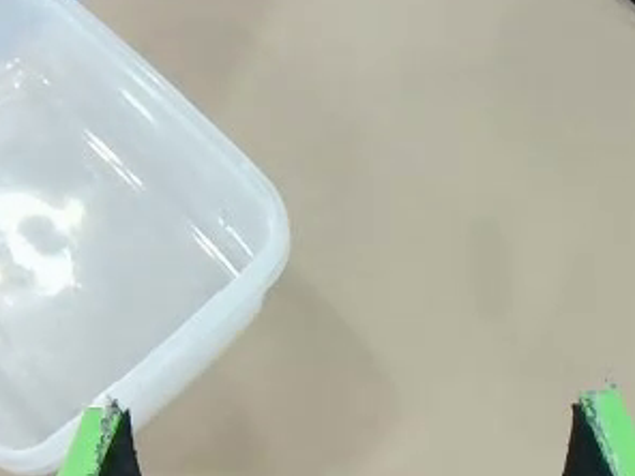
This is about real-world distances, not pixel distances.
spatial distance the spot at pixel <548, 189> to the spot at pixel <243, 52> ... 25.8 centimeters
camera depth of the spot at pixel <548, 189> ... 55.0 centimeters
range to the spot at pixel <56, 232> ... 52.3 centimeters
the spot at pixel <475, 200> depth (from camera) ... 54.6 centimeters
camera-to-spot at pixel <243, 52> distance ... 60.1 centimeters
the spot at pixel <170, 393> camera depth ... 44.5 centimeters
